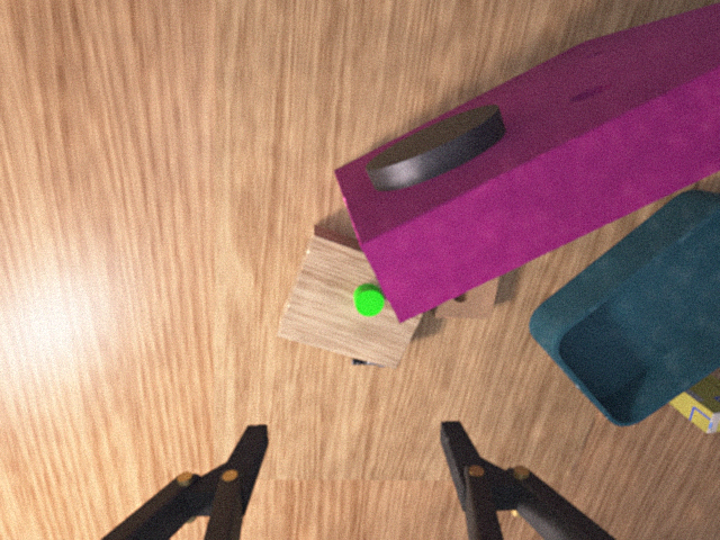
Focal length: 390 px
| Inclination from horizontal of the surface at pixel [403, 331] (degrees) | 0 |
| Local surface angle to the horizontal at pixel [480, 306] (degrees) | 0 |
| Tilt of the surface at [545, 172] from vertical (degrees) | 90 |
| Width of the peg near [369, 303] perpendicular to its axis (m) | 0.019 |
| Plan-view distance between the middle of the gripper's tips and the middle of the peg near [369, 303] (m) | 0.022 |
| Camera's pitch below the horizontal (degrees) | 68 |
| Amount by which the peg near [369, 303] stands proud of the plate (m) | 0.012 |
